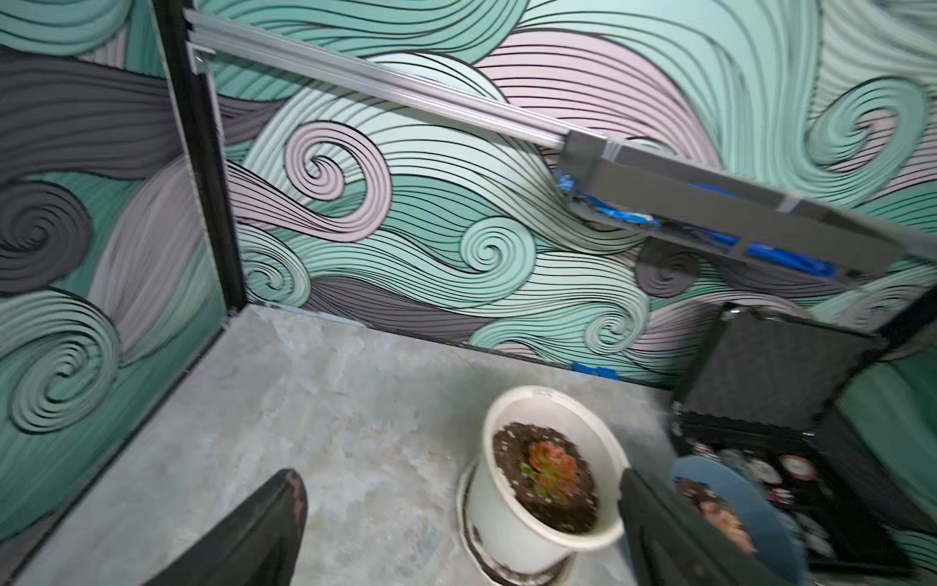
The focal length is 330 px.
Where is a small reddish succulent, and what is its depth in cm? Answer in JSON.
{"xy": [551, 469], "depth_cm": 36.7}
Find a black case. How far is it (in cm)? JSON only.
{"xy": [772, 369], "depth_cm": 56.7}
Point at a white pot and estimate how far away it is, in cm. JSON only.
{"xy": [525, 546], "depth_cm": 33.0}
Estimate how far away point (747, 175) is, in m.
0.48
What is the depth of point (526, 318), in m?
0.63
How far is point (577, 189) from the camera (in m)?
0.38
